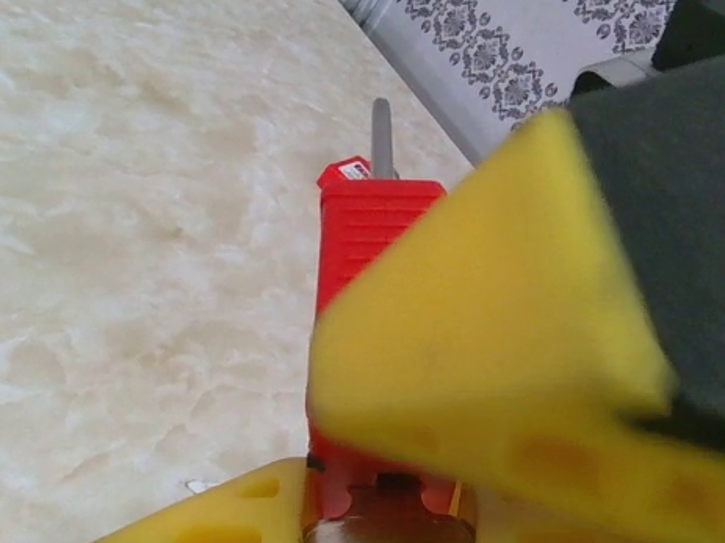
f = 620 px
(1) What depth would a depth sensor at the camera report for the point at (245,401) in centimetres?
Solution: 31.8 centimetres
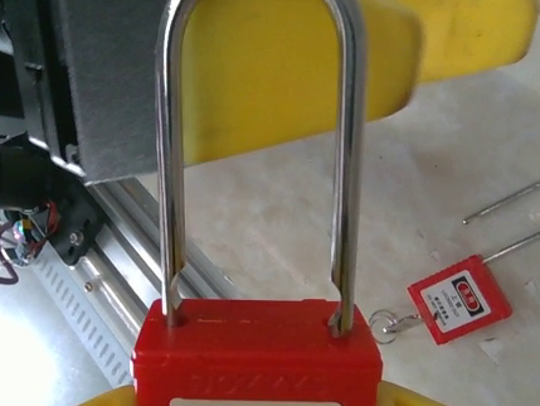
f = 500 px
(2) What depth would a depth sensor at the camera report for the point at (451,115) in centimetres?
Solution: 31.8 centimetres
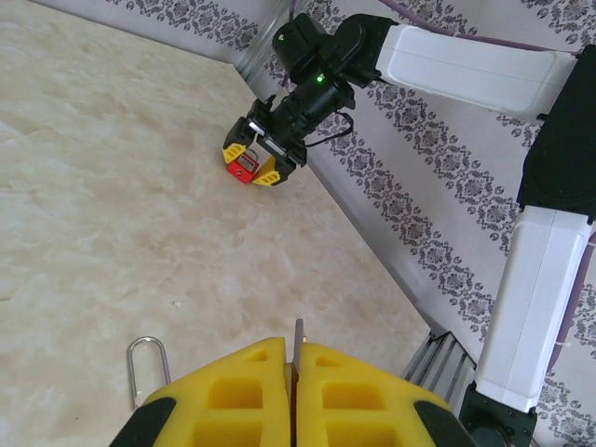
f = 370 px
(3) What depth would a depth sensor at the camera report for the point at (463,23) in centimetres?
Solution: 62.0 centimetres
